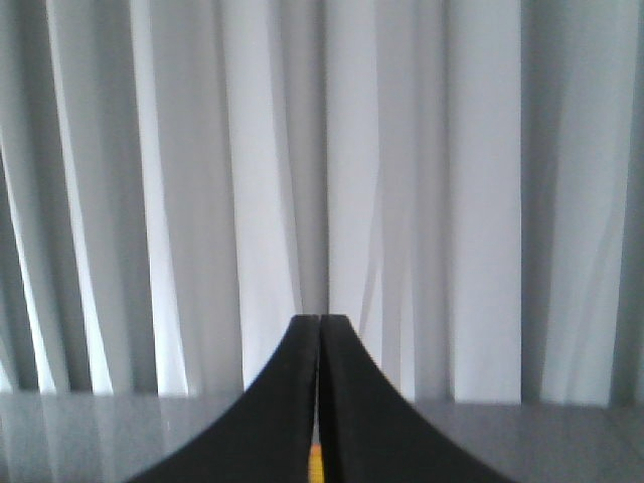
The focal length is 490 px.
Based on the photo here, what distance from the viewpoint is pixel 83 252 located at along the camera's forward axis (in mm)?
728

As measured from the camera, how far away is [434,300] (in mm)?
738

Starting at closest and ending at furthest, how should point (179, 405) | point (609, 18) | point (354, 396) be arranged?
point (354, 396)
point (609, 18)
point (179, 405)

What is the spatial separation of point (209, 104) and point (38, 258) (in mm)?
338

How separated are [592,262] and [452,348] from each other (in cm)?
22.5

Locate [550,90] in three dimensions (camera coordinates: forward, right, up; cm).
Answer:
(64.9, 30.1, 18.1)

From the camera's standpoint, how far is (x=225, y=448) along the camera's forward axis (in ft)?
0.21

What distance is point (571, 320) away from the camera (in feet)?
2.29

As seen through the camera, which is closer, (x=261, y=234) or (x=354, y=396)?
(x=354, y=396)

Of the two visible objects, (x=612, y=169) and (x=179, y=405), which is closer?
(x=612, y=169)

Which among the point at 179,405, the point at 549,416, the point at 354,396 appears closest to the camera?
the point at 354,396

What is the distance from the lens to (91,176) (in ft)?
2.32

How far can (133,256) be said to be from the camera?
29.39 inches

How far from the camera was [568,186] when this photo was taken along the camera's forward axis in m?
0.66

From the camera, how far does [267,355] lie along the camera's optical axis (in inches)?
29.58

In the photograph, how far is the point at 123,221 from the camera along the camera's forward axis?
73.6cm

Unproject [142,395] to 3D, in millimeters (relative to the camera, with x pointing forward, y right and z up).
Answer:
(776, -274, -258)

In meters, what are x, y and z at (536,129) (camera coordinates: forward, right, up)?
(0.667, 0.291, 0.134)

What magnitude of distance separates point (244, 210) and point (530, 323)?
44.7 centimetres

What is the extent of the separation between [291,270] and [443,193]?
0.24m

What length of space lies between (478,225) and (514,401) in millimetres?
274

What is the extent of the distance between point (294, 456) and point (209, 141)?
2.219ft

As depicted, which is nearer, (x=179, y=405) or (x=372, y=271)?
(x=372, y=271)
